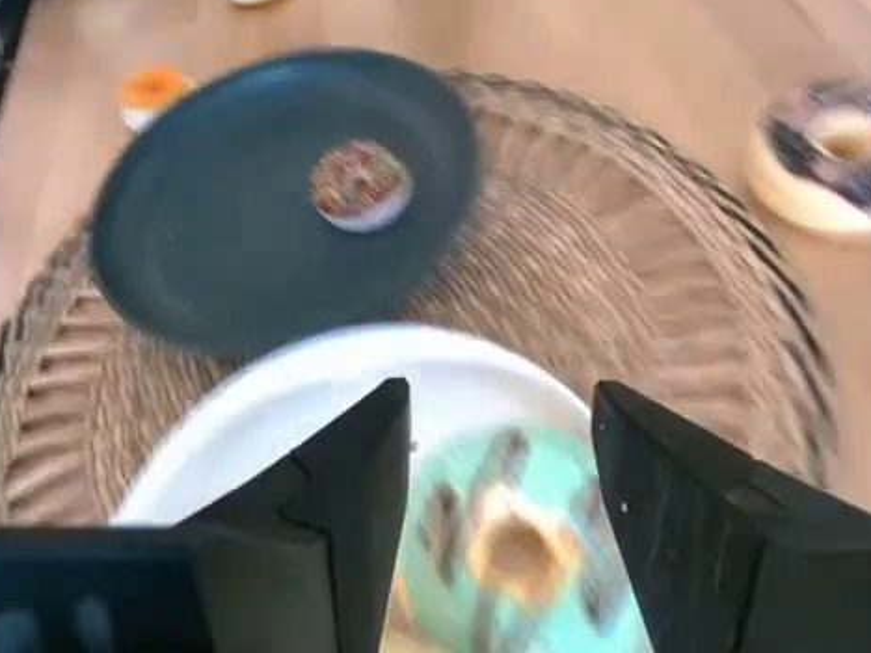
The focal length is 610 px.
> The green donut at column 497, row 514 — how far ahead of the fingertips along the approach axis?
approx. 0.059 m
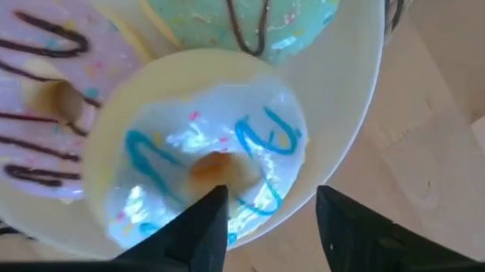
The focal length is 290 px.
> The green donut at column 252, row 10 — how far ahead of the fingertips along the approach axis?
approx. 0.012 m
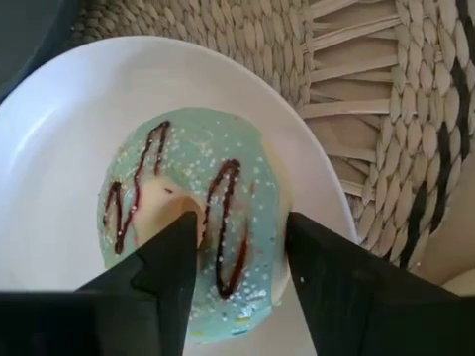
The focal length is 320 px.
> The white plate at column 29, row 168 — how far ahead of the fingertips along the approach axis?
approx. 0.067 m
